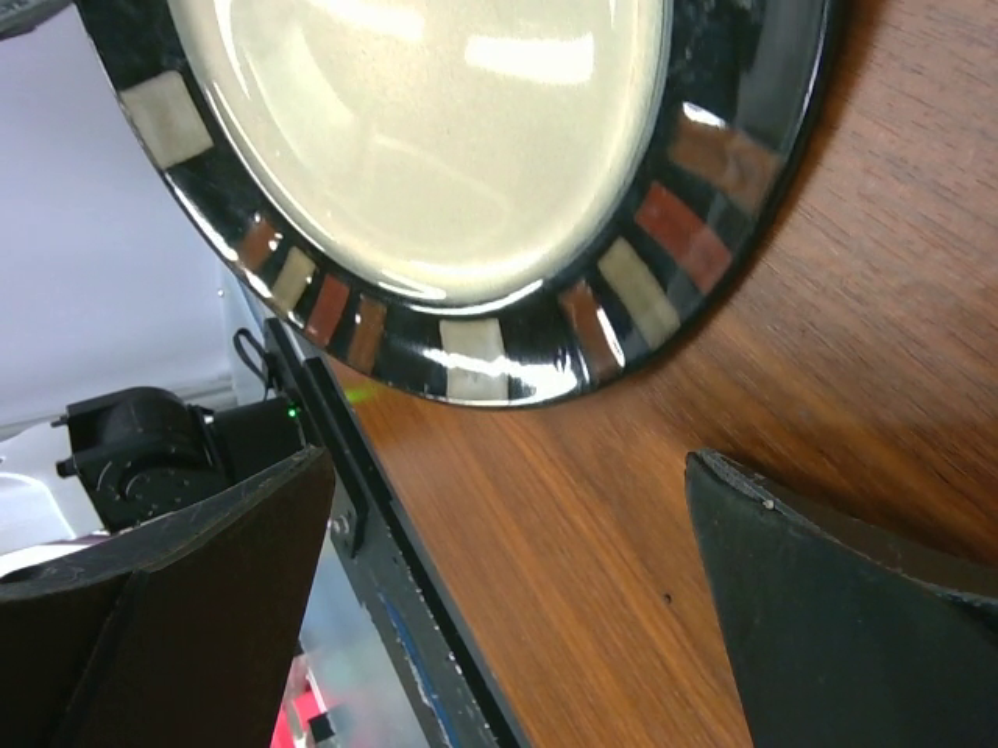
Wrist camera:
* **sideways move to the plate located at [468, 156]:** 11 millimetres to the left
* **approach-axis distance from the gripper tips to the plate located at [468, 156]:** 83 millimetres
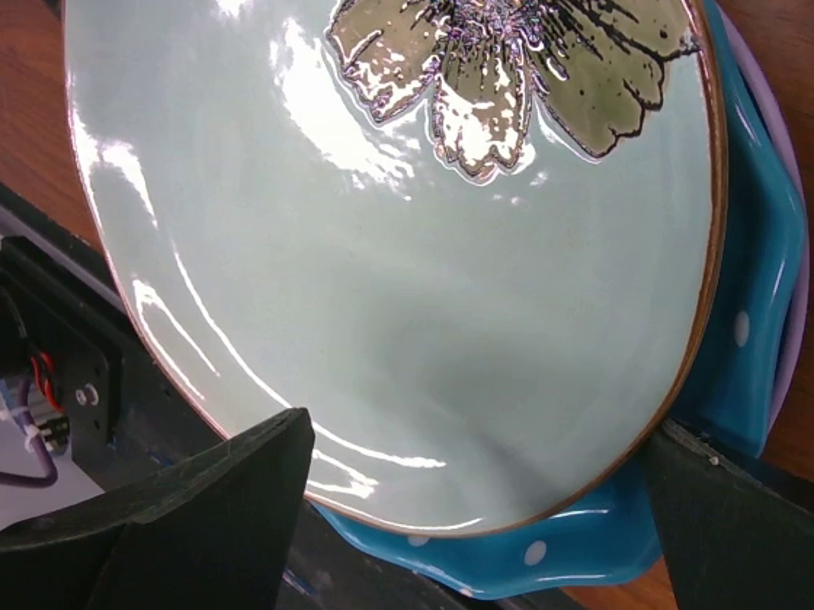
* **sideways move to the green flower plate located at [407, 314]:** 19 millimetres to the left
* **approach-axis distance from the gripper tips to the green flower plate:** 33 millimetres
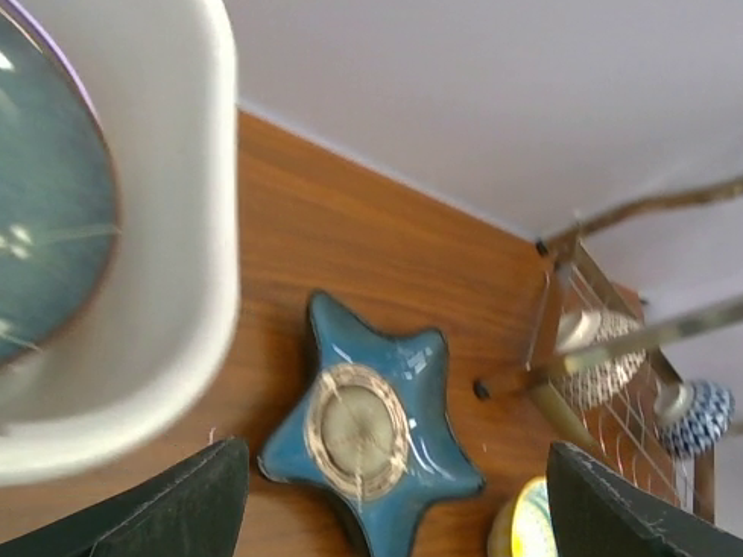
* **sideways move to the dark teal plate located at [9, 213]:** 181 millimetres to the left
* **approach-axis distance from the gripper tips to the blue star-shaped plate located at [366, 440]:** 182 millimetres
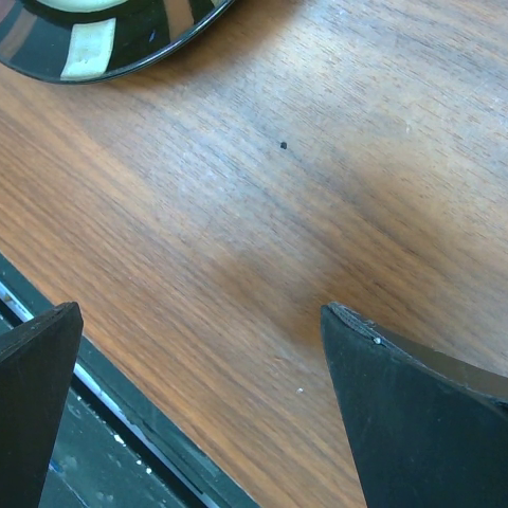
* **sideways move to the black-rimmed plate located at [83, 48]:** 53 millimetres to the left
* **approach-axis distance from the gripper tips to the black-rimmed plate:** 112 millimetres
